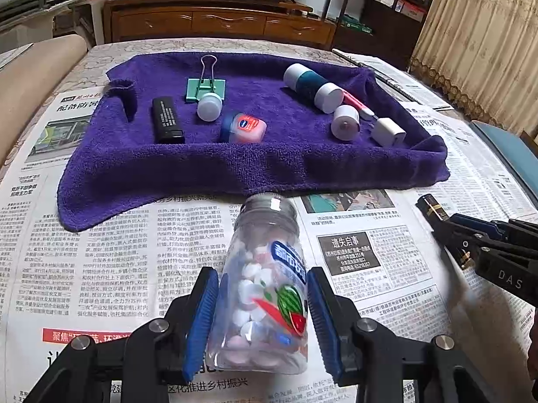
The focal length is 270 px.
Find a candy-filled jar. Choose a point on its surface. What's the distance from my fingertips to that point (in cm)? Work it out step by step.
Where the fingertips would meet: pixel (261, 276), depth ≈ 13.1 cm
Candy-filled jar: pixel (263, 288), depth ≈ 8.8 cm
Forward = object depth - fingertip depth = 8.8 - 13.1 = -4.3 cm
Right of the fingertips ≈ 0.1 cm
Down from the fingertips ≈ -0.7 cm
Straight-line distance = sqrt(forward^2 + right^2 + down^2) = sqrt((-4.3)^2 + 0.1^2 + (-0.7)^2) = 4.4 cm
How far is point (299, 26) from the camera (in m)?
1.80
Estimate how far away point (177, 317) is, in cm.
7.9
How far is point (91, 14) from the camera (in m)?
1.22
